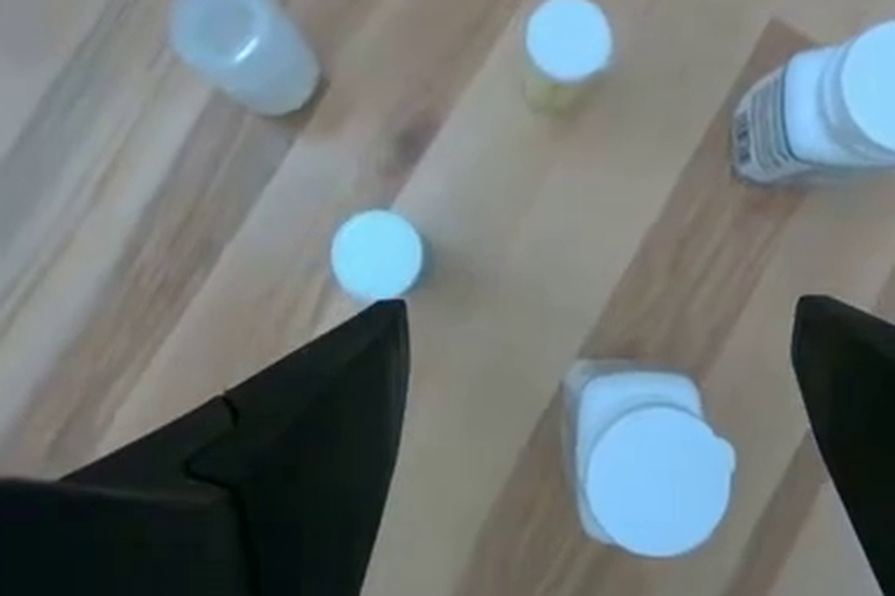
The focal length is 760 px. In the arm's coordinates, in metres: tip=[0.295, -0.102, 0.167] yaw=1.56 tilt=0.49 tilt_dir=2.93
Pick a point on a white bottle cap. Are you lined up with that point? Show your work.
White bottle cap: at (657, 473)
Going straight down, the gripper lands at: (512, 313)
Error right in the image ≈ 0.031 m
Error up in the image ≈ -0.040 m
Image right, in the arm's axes = (cos(yaw), sin(yaw)) = (cos(1.56), sin(1.56)) = (0.011, 1.000)
Image up, in the arm's axes = (-sin(yaw), cos(yaw)) = (-1.000, 0.011)
Move = error right × image right + error up × image up = 0.031 × (0.011, 1.000) + (-0.040) × (-1.000, 0.011) = (0.040, 0.031) m
Goal = tip + move = (0.295, -0.102) + (0.040, 0.031) = (0.335, -0.071) m
Distance to move = √(0.040² + 0.031²) = 0.051 m
Lined up (within 0.02 m)? 0.051 ≥ 0.02, so no
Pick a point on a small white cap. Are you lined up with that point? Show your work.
Small white cap: at (377, 241)
Going straight down, the gripper lands at: (512, 313)
Error right in the image ≈ -0.043 m
Error up in the image ≈ 0.022 m
Image right, in the arm's axes = (cos(yaw), sin(yaw)) = (cos(1.56), sin(1.56)) = (0.011, 1.000)
Image up, in the arm's axes = (-sin(yaw), cos(yaw)) = (-1.000, 0.011)
Move = error right × image right + error up × image up = -0.043 × (0.011, 1.000) + 0.022 × (-1.000, 0.011) = (-0.022, -0.043) m
Goal = tip + move = (0.295, -0.102) + (-0.022, -0.043) = (0.273, -0.145) m
Distance to move = √((-0.022)² + (-0.043)²) = 0.048 m
Lined up (within 0.02 m)? 0.048 ≥ 0.02, so no
